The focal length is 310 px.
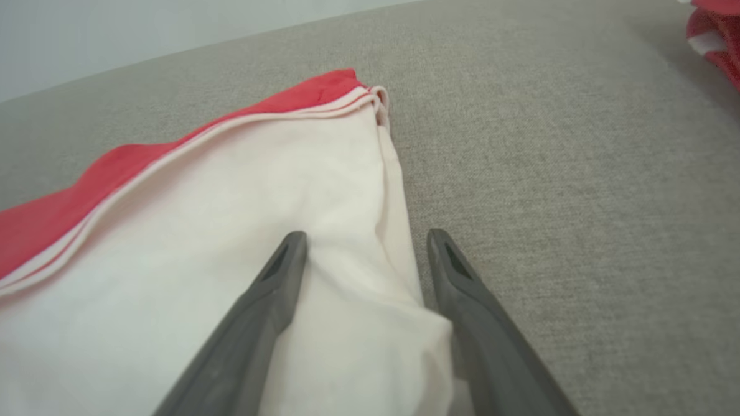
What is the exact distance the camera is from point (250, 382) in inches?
2.53

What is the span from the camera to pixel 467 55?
7.51 inches

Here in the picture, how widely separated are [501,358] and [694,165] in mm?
120

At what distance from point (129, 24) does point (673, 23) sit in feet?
2.179

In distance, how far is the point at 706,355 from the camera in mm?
73

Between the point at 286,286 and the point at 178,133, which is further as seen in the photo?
the point at 178,133

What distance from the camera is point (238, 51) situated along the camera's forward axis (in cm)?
27.5

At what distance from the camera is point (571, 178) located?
0.117 meters

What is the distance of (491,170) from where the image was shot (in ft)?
0.411

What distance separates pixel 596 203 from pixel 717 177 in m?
0.049

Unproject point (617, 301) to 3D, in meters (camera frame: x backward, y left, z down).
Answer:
(-0.086, -0.074, 0.028)

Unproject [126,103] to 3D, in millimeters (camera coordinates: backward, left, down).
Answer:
(-238, 185, -80)

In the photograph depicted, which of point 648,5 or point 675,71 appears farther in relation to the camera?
point 648,5

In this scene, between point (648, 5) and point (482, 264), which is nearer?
point (482, 264)

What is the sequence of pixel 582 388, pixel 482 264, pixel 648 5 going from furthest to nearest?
pixel 648 5 → pixel 482 264 → pixel 582 388

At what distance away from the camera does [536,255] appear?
9.9 cm

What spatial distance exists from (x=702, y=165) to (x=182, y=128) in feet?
0.842

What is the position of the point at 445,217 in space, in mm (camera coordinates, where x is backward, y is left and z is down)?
(-115, -28, 4)

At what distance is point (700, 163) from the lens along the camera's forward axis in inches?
4.39

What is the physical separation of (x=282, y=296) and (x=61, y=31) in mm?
697

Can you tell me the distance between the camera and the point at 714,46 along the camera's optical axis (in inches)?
6.00

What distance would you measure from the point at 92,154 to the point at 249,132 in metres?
0.128

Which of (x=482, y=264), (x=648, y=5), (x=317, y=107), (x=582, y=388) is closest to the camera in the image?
(x=582, y=388)
